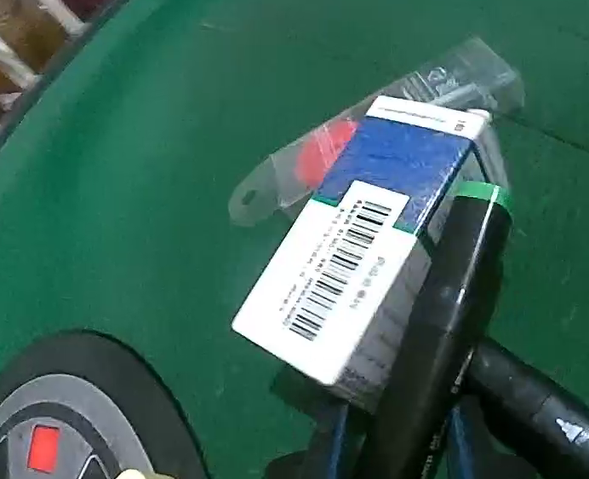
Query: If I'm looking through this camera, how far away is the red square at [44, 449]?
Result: Its depth is about 21 centimeters.
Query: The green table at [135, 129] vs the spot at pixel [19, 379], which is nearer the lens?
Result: The spot at pixel [19, 379] is closest.
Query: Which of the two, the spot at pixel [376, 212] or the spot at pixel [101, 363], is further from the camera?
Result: The spot at pixel [101, 363], I'd say.
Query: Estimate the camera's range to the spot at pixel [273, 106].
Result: Maybe 24 centimeters.
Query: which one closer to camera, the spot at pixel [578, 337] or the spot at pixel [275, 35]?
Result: the spot at pixel [578, 337]
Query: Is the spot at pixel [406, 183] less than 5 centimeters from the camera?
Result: No.
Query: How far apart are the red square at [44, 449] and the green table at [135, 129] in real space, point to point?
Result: It comes to 19 centimeters.
